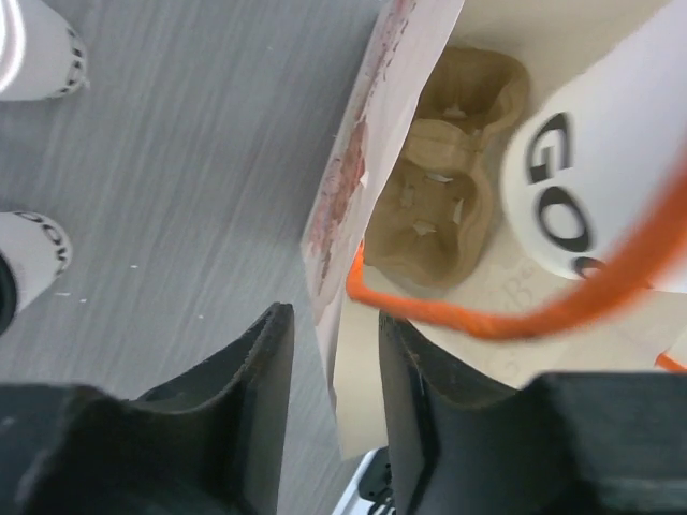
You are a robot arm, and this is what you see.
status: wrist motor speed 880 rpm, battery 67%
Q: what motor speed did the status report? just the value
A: 880 rpm
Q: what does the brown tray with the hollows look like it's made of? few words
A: moulded paper pulp or cardboard
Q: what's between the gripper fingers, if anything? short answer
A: edge of a white paper bag
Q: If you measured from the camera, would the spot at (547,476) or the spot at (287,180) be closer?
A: The spot at (547,476).
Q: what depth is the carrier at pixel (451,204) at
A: 13.2 inches.
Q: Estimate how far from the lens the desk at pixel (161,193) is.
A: 14.0 inches.
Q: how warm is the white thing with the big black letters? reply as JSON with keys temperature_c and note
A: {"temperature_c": null, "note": "can't tell temperature from a photo"}
